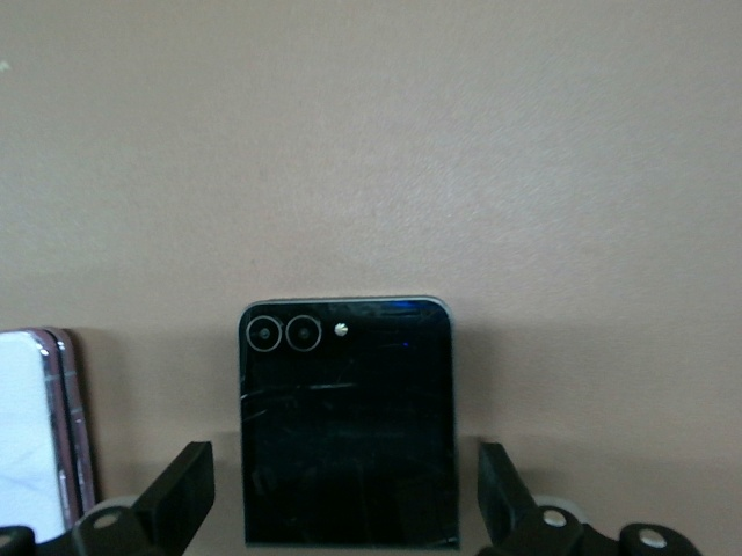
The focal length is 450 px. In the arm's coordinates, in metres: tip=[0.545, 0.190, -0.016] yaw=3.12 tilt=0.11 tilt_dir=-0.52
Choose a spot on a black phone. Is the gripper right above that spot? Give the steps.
Black phone: pixel (346, 379)
Going straight down, the gripper lands at: (346, 452)
Error right in the image ≈ 0.005 m
Error up in the image ≈ 0.033 m
Image right, in the arm's axes = (cos(yaw), sin(yaw)) = (cos(3.12), sin(3.12)) = (-1.000, 0.022)
Image up, in the arm's axes = (-sin(yaw), cos(yaw)) = (-0.022, -1.000)
Move = error right × image right + error up × image up = 0.005 × (-1.000, 0.022) + 0.033 × (-0.022, -1.000) = (-0.006, -0.033) m
Target = tip + move = (0.545, 0.190) + (-0.006, -0.033) = (0.539, 0.157) m
Length of the move = √((-0.006)² + (-0.033)²) = 0.034 m
Lined up (within 0.02 m)? 0.034 ≥ 0.02, so no
